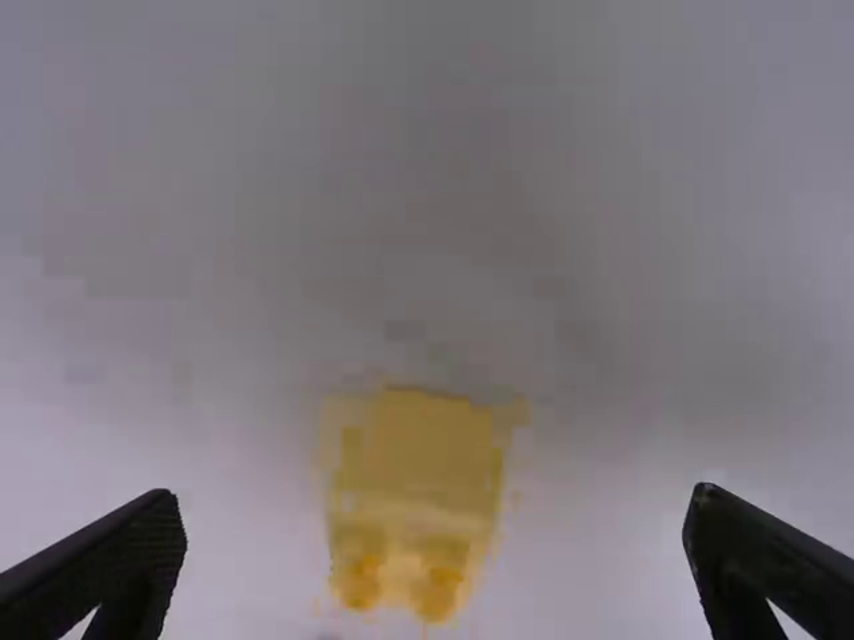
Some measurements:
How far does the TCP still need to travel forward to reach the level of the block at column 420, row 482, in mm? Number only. 13
